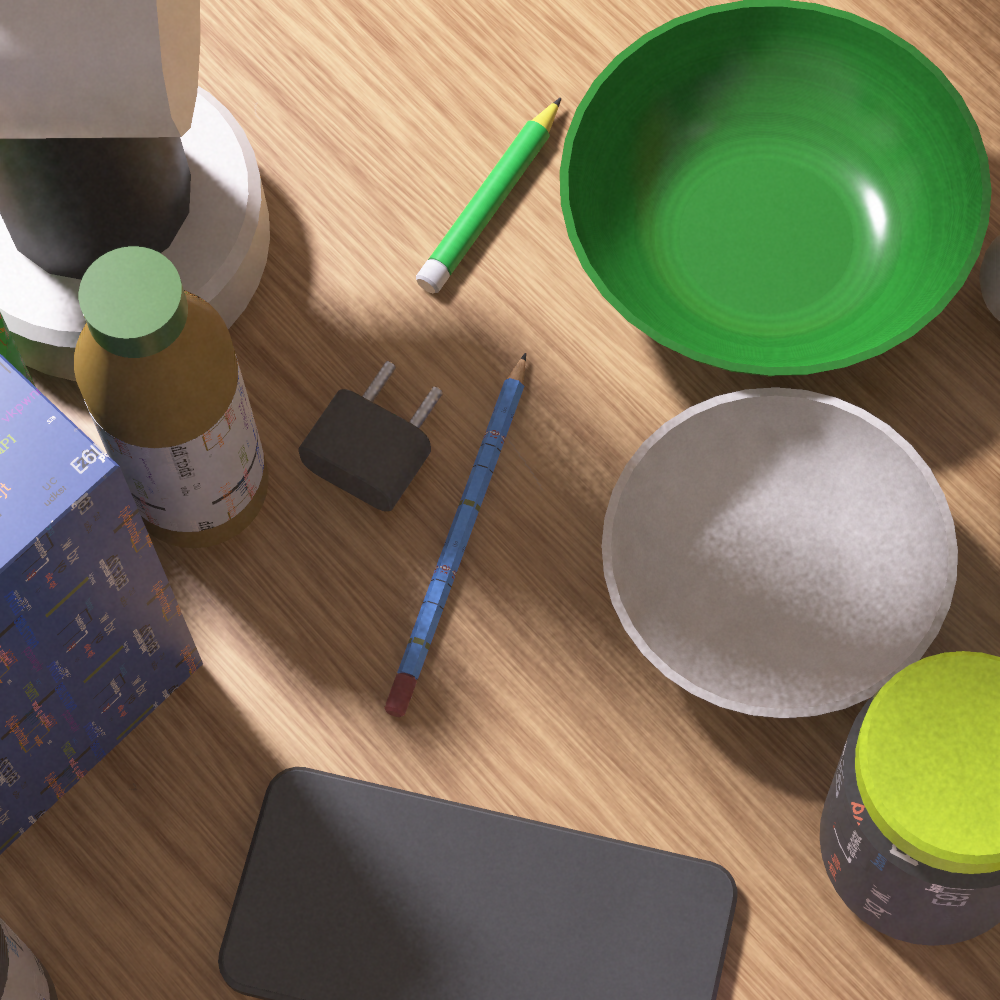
(1) What distance separates the phone at (x=462, y=904) from the camera? Use a full sentence.
Solution: The estimated depth of the phone at (x=462, y=904) from the camera is 78 cm.
(2) In three-dimensional space, how far apart are the phone at (x=462, y=904) and the bottle at (x=169, y=400)? Use a full sentence.
Solution: The bottle at (x=169, y=400) lies at a distance from the phone at (x=462, y=904) of about 18 cm.
(3) Of the bottle at (x=169, y=400) and the bowl at (x=775, y=187), which is a longer way from the camera? Use a full sentence.
Solution: Of the bottle at (x=169, y=400) and the bowl at (x=775, y=187), the one farther from the camera is the bowl.
